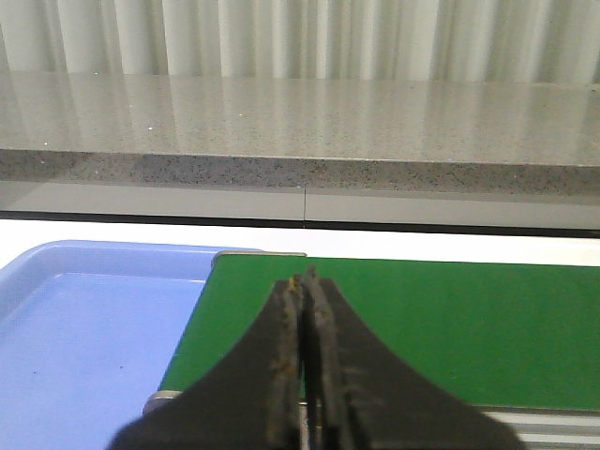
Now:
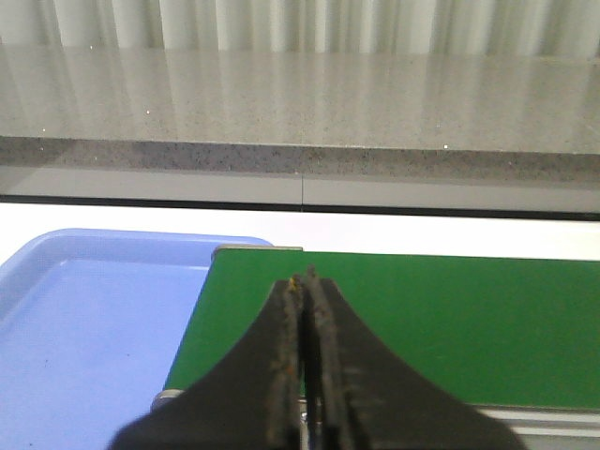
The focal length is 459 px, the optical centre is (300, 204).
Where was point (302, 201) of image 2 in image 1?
[304, 217]
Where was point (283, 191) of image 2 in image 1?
[285, 206]
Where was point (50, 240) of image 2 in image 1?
[45, 251]
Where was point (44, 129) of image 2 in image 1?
[46, 143]
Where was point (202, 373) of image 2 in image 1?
[198, 376]
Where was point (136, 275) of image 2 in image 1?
[132, 287]
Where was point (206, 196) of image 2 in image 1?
[207, 211]
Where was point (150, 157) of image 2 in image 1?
[150, 171]
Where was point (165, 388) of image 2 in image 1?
[160, 389]
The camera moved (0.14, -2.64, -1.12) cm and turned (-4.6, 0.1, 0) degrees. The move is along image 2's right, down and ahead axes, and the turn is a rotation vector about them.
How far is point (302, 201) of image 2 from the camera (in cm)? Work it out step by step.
Same point in image 1: (304, 217)
Lens distortion: small
Corrected for the turn = (304, 217) rotated by (4.6, -0.1, 0) degrees = (303, 180)
Disparity in y = 180 - 201 = -21 px
Pixels from centre = 180 - 204 = -24 px
Depth = (focal length × move down - pixels from centre × move ahead) / disparity = (459 × (-2.64) - (-24) × (-1.12)) / (-21) = (-1211.76 - 26.88) / (-21) = -1238.64 / (-21) = 59.0 cm
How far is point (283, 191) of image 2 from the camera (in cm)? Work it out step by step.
Same point in image 1: (285, 206)
Lens distortion: small
Corrected for the turn = (285, 206) rotated by (4.6, -0.1, 0) degrees = (284, 169)
Disparity in y = 169 - 191 = -22 px
Pixels from centre = 169 - 204 = -35 px
Depth = (focal length × move down - pixels from centre × move ahead) / disparity = (459 × (-2.64) - (-35) × (-1.12)) / (-22) = (-1211.76 - 39.2) / (-22) = -1250.96 / (-22) = 56.9 cm
